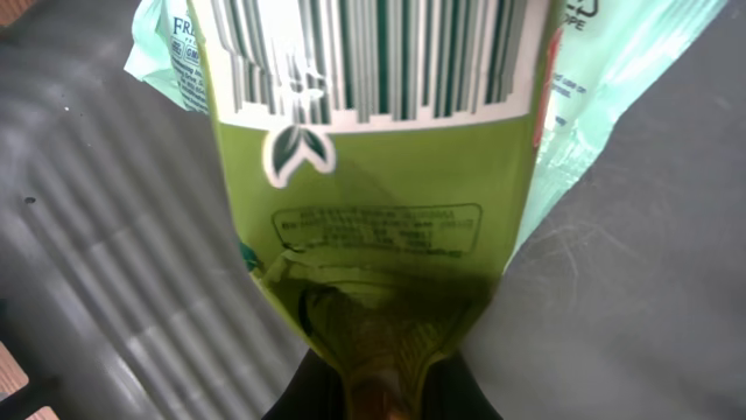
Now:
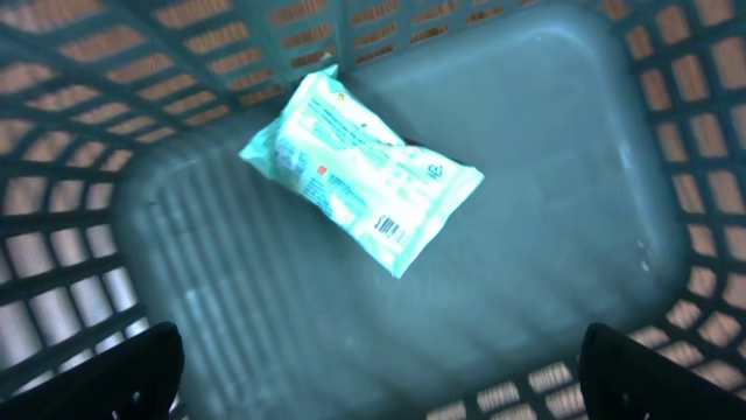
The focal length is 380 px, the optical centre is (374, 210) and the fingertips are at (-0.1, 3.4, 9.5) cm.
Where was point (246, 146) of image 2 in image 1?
[132, 48]
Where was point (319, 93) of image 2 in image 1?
out of view
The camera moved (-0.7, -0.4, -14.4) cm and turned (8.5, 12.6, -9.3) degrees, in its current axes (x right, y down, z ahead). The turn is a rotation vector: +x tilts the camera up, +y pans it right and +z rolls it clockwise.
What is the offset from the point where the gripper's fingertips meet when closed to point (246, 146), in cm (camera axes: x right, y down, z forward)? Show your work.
Match in image 1: (132, 48)
Lens distortion: small
Corrected for the turn = (132, 48) rotated by (-8.5, -12.6, 9.3) degrees = (46, 42)
Parallax in x = 46 - 246 = -200 px
Pixels from centre = 46 - 374 = -328 px
Depth = (focal length * move right - pixels from centre * move ahead) / parallax = (380 * (-0.7) - (-328) * (-14.4)) / (-200) = (-266 - 4723.2) / (-200) = -4989.2 / (-200) = 24.9 cm
Right of the camera = (x - centre x) * depth / focal length = (246 - 374) * 24.9 / 380 = -8.4 cm
Down from the camera = (y - centre y) * depth / focal length = (146 - 210) * 24.9 / 380 = -4.2 cm
From the fingertips = (right, down, depth) - fingertips = (-8.4, -4.2, 24.9) - (-0.1, 3.4, 9.5) = (-8.3, -7.6, 15.4) cm
Between the fingers? no
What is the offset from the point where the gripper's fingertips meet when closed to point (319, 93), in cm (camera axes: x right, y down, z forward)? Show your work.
Match in image 1: out of view, so can't triangulate
Depth by eye: about 23.0 cm
Right of the camera = (x - centre x) * depth / focal length = (319 - 374) * 23.0 / 380 = -3.3 cm
Down from the camera = (y - centre y) * depth / focal length = (93 - 210) * 23.0 / 380 = -7.1 cm
From the fingertips = (right, down, depth) - fingertips = (-3.3, -7.1, 23.0) - (-0.1, 3.4, 9.5) = (-3.2, -10.5, 13.5) cm
Between the fingers? no
